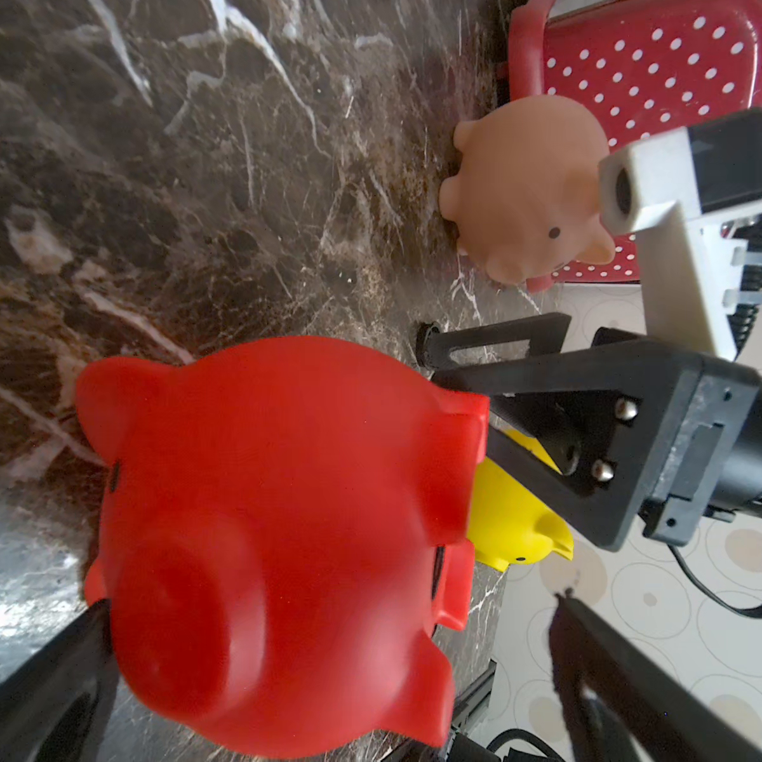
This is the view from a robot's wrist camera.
* **in-hand camera vertical offset from the tool axis to the red plastic piggy bank @ (291,456):** Up 0.04 meters.
* **lateral correction for the pale pink piggy bank @ (520,199):** Right 0.12 meters.
